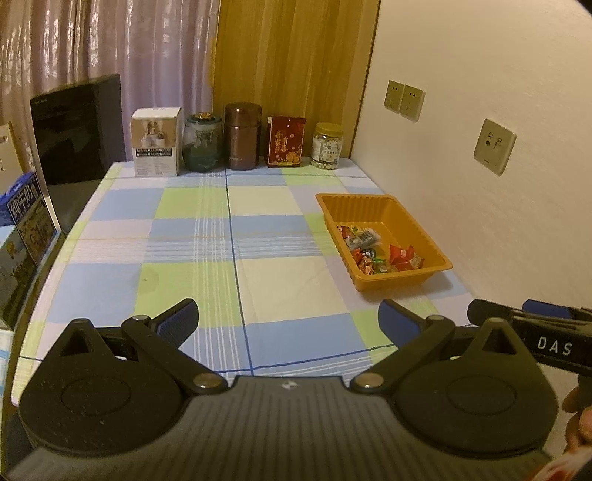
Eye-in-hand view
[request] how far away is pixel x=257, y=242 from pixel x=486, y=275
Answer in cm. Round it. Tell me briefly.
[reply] The direct distance between pixel x=486, y=275 and pixel x=257, y=242 works out to 49 centimetres.
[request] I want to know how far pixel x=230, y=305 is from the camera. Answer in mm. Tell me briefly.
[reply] Seen from the camera, pixel x=230, y=305 lies at a depth of 432 millimetres.
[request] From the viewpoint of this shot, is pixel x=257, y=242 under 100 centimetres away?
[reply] Yes
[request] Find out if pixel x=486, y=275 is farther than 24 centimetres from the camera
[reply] Yes
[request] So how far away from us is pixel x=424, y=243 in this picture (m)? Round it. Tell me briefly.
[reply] Along the camera's viewing axis, pixel x=424, y=243 is 0.54 metres out.
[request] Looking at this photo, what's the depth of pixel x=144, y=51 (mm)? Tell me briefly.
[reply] Pixel x=144, y=51 lies at roughly 1189 millimetres from the camera.
